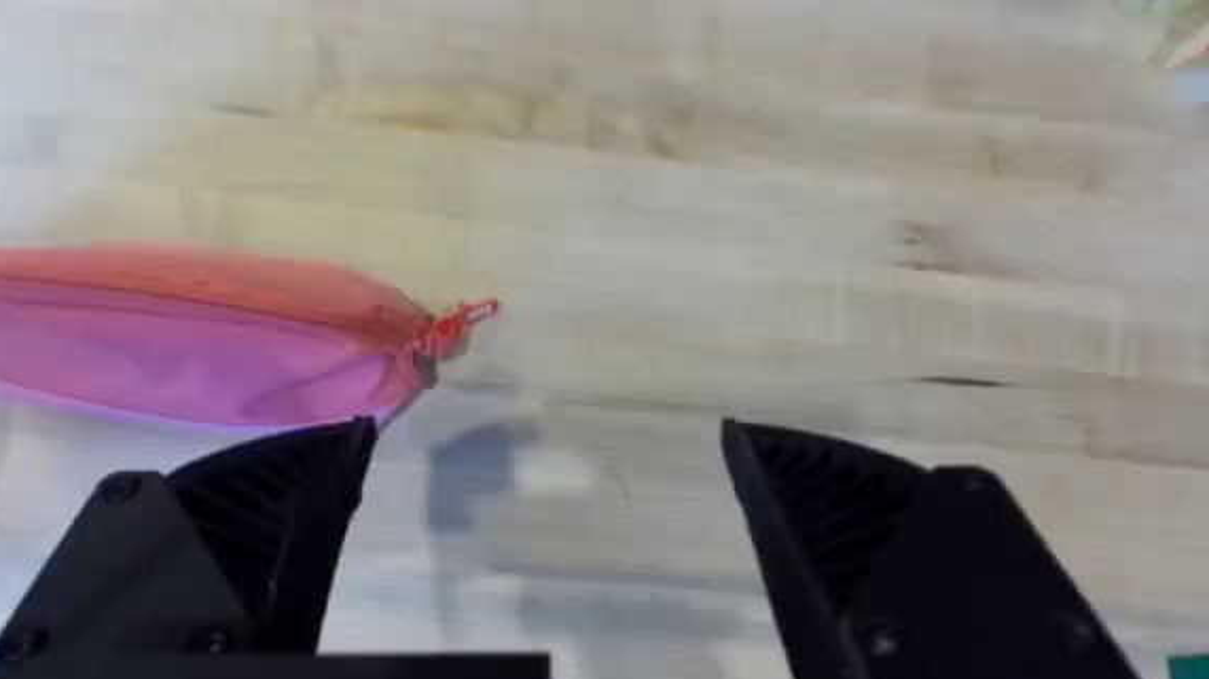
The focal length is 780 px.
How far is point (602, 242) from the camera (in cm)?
41.3
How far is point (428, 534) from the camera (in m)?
0.40
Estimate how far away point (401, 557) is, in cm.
39.6
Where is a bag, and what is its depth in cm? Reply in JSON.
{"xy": [176, 335], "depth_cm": 35.9}
